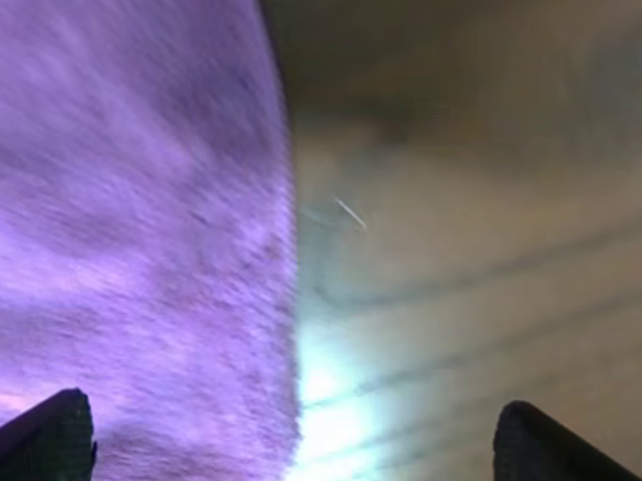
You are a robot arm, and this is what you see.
In the camera on the hand, the purple cloth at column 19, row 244 is how much up or down from the gripper center line?
Up by 0.7 centimetres.

Test item: indicate whether the purple cloth is located left or right of the gripper.
Left.

How far does the arm still need to advance before the fingertips are even with the purple cloth?
Approx. 6.2 centimetres.

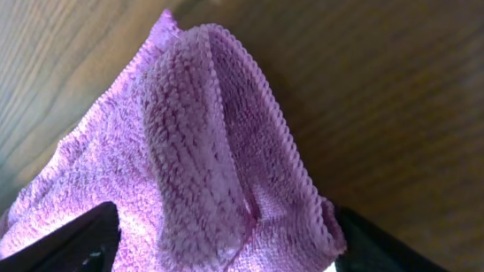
In the camera on the hand, the purple cloth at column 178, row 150 is how much up or down from the gripper center line?
Up by 2.6 centimetres.

Test item: indicate whether the purple cloth is located left or right of the gripper.
Left.

How far does the arm still need to advance before the fingertips are even with the purple cloth?
Approx. 0.7 centimetres.

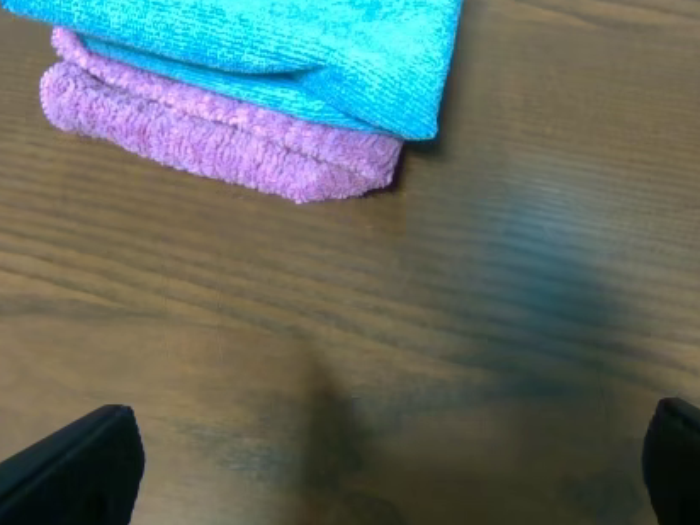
In the camera on the hand, the purple cloth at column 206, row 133 is how much up or down from the gripper center line?
Up by 1.3 centimetres.

Test item: indicate whether the purple cloth is located left or right of the gripper.
Left.

How far does the arm still need to advance before the fingertips are even with the purple cloth?
Approx. 14.0 centimetres.

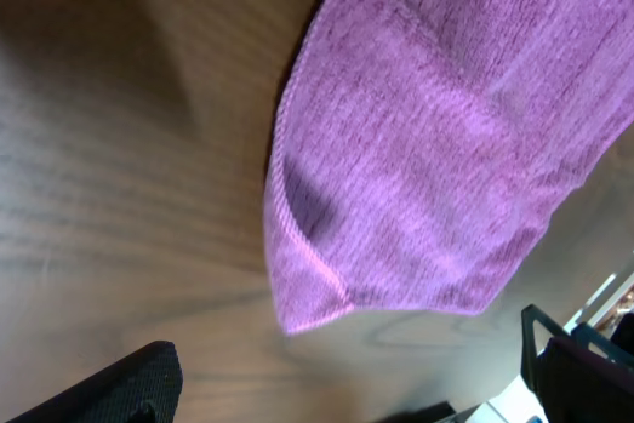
In the camera on the hand, the purple cloth at column 461, row 103 is how much up or down from the gripper center line?
Up by 3.7 centimetres.

Test item: indicate whether the purple cloth at column 461, row 103 is located left or right of the gripper.
Right.

How far does the arm still need to advance before the fingertips are even with the purple cloth at column 461, row 103?
Approx. 13.2 centimetres.

